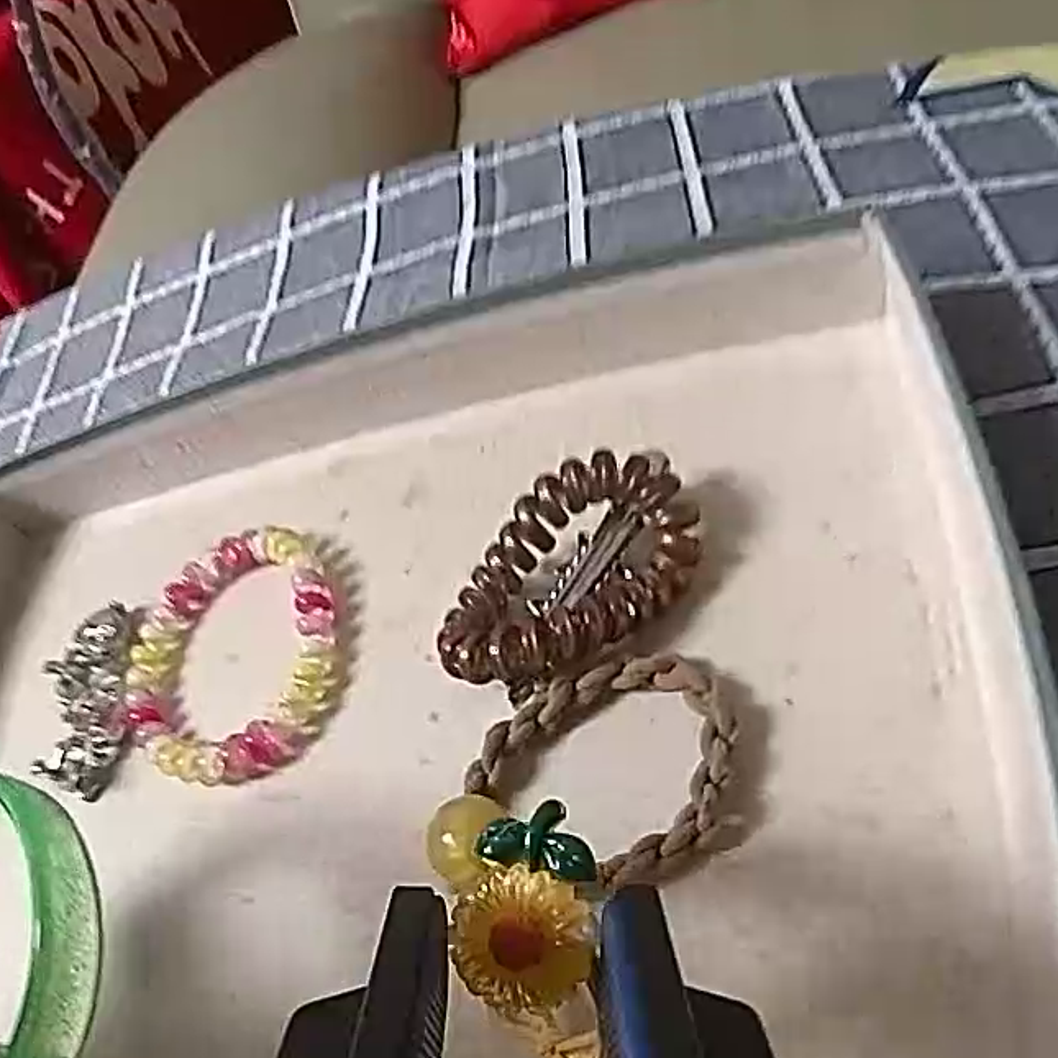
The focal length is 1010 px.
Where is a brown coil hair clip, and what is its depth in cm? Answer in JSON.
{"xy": [638, 558], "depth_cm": 20.4}
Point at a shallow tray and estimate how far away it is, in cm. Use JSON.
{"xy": [902, 906], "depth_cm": 16.2}
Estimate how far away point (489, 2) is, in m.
0.61
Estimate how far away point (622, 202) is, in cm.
29.7
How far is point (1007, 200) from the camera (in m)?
0.24
